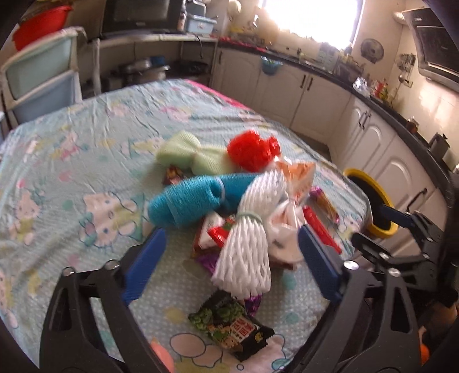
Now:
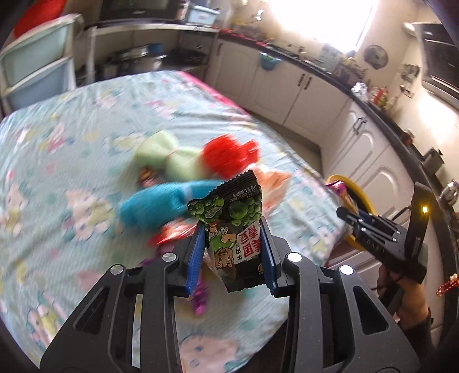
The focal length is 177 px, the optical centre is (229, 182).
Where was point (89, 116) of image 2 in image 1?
[102, 123]
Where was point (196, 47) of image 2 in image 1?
[198, 57]
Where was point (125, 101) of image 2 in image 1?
[138, 108]
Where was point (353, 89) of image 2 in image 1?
[355, 85]
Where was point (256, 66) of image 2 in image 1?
[258, 71]
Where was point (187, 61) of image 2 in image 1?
[190, 71]
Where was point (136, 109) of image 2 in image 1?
[150, 115]
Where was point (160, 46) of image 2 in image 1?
[162, 58]
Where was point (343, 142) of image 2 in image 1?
[350, 139]
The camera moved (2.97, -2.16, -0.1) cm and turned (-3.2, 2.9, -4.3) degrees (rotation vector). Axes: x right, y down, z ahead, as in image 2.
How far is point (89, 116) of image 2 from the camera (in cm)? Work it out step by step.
In image 1: (102, 123)
Lens distortion: too large to triangulate
Depth ≈ 30.5 cm
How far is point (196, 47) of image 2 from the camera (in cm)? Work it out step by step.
In image 1: (198, 57)
Lens distortion: too large to triangulate
Depth ≈ 124.8 cm
